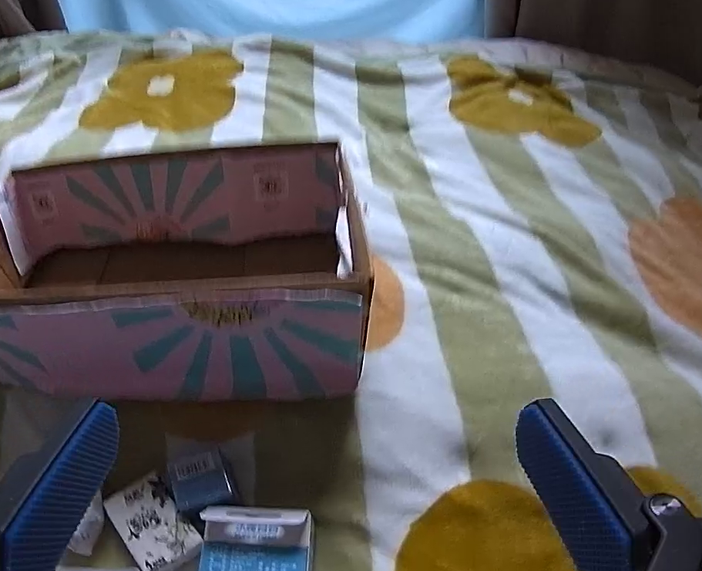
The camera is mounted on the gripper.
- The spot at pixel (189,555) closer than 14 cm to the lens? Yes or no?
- No
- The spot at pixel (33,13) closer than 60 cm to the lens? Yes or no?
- No
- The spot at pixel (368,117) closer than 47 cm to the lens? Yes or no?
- No
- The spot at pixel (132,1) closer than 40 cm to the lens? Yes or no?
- No
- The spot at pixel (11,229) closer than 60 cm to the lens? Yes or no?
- Yes
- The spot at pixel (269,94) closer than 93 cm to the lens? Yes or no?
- Yes
